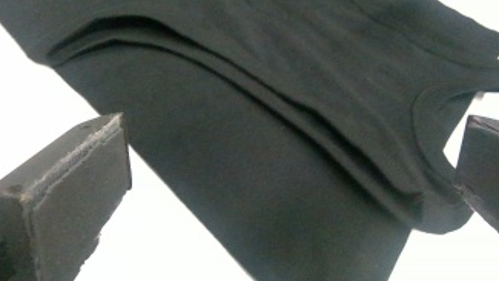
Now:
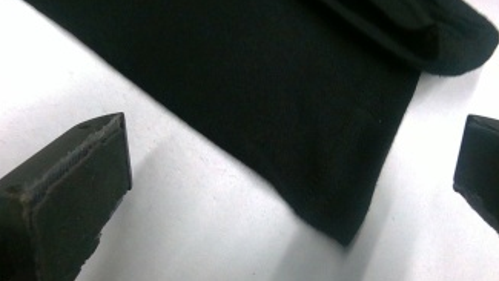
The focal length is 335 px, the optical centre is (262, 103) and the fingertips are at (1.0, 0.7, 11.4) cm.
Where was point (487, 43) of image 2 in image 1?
[465, 208]
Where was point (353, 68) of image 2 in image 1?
[357, 217]
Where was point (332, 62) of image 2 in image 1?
[340, 210]
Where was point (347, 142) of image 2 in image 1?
out of view
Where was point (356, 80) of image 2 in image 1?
[359, 229]
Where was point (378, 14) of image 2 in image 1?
[379, 175]
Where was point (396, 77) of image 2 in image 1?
[392, 228]
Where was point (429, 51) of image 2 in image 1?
[416, 212]
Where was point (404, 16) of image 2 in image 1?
[399, 179]
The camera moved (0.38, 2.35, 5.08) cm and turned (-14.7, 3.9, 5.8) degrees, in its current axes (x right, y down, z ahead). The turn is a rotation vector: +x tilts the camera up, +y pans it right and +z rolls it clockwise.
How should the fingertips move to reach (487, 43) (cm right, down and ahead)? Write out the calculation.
Same point in image 1: (465, 208)
Lens distortion: small
With the camera's turn undone = (465, 208) rotated by (14.7, -3.9, -5.8) degrees = (433, 99)
Shift in y = 99 - 43 = 56 px
Pixels from centre = 99 - 103 = -4 px
Depth = (focal length * move down - pixels from centre * move ahead) / shift = (335 * 2.35 - (-4) * 5.08) / 56 = (787.25 - (-20.32)) / 56 = 807.57 / 56 = 14.4 cm
Right of the camera = (x - centre x) * depth / focal length = (487 - 262) * 14.4 / 335 = 9.7 cm
Down from the camera = (y - centre y) * depth / focal length = (43 - 103) * 14.4 / 335 = -2.6 cm
Offset = (right, down, depth) - fingertips = (9.7, -2.6, 14.4) - (1.0, 0.7, 11.4) = (8.7, -3.3, 3.0) cm
Between the fingers? no
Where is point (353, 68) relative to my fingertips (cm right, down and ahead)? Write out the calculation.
Same point in image 1: (357, 217)
Lens distortion: small
With the camera's turn undone = (357, 217) rotated by (14.7, -3.9, -5.8) degrees = (335, 118)
Shift in y = 118 - 68 = 50 px
Pixels from centre = 118 - 103 = 15 px
Depth = (focal length * move down - pixels from centre * move ahead) / shift = (335 * 2.35 - 15 * 5.08) / 50 = (787.25 - 76.2) / 50 = 711.05 / 50 = 14.2 cm
Right of the camera = (x - centre x) * depth / focal length = (353 - 262) * 14.2 / 335 = 3.9 cm
Down from the camera = (y - centre y) * depth / focal length = (68 - 103) * 14.2 / 335 = -1.5 cm
Offset = (right, down, depth) - fingertips = (3.9, -1.5, 14.2) - (1.0, 0.7, 11.4) = (2.9, -2.2, 2.8) cm
Between the fingers? no
